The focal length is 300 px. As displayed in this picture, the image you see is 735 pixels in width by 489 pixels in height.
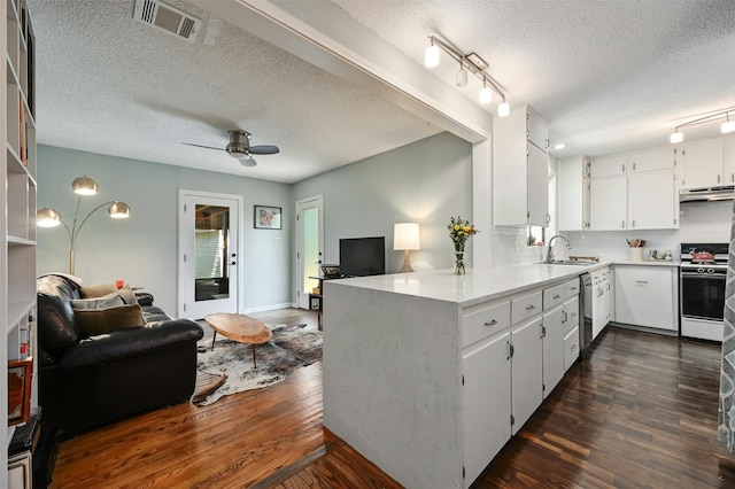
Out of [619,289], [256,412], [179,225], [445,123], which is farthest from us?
[179,225]

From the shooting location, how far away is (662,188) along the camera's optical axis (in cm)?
406

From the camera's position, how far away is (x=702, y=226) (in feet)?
13.1

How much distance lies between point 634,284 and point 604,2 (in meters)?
3.74

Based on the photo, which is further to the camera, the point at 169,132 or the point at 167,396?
the point at 169,132

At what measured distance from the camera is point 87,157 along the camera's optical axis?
424cm

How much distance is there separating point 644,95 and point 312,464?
395 centimetres

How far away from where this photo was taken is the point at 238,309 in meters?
5.56

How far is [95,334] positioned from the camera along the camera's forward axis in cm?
207

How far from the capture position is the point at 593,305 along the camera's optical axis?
10.4 ft

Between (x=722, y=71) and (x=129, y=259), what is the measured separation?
6870mm

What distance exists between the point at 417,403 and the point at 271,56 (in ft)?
8.00

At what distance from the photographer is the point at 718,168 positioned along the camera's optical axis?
3693 millimetres

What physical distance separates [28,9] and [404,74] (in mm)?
2214

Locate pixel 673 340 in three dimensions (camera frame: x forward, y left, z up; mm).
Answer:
(3629, -3646, -1142)

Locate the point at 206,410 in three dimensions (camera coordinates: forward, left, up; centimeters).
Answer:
(224, 119, -122)

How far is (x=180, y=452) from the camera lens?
1.78 m

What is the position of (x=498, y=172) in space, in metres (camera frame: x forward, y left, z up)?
(3.20, -1.38, 0.75)

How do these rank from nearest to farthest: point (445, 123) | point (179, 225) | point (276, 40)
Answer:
point (276, 40), point (445, 123), point (179, 225)

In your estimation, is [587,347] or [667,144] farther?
[667,144]

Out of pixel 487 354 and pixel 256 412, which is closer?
pixel 487 354

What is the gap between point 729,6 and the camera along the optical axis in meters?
1.75

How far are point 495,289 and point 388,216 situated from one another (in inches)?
113
